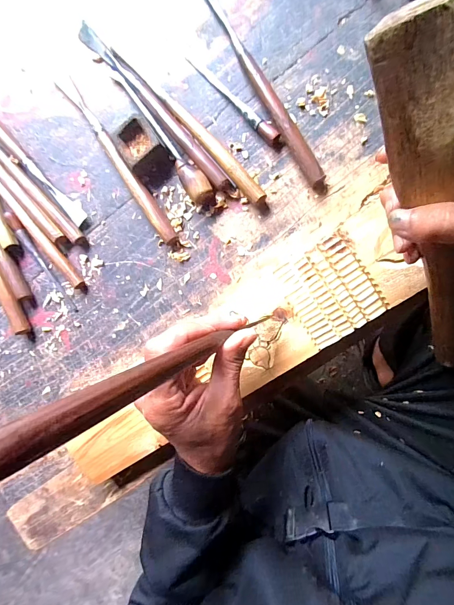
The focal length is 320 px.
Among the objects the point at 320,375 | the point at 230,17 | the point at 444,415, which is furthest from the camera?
the point at 320,375

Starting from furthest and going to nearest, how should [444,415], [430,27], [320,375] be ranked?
1. [320,375]
2. [444,415]
3. [430,27]

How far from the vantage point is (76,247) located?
42.3 cm

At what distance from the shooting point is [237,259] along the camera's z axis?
375 millimetres

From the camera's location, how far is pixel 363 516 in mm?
310

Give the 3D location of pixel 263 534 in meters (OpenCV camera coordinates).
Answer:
(0.043, 0.271, 0.356)

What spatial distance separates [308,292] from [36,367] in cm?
36.8

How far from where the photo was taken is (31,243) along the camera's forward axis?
425mm

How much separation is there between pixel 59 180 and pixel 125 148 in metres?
0.107

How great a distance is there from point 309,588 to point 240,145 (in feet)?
1.359

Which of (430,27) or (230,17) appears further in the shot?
(230,17)

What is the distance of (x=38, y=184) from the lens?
1.381 ft

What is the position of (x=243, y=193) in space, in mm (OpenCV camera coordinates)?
(20, -123, 369)

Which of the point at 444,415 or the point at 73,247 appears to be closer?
the point at 444,415

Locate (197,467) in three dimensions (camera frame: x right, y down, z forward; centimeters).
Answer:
(-2.5, 14.1, 26.7)

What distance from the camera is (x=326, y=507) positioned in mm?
327

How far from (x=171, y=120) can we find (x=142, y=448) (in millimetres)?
385

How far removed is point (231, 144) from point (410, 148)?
0.781ft

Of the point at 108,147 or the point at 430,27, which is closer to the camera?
the point at 430,27

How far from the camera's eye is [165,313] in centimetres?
39.6

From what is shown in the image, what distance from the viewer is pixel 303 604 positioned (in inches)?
7.73

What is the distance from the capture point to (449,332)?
0.877 feet
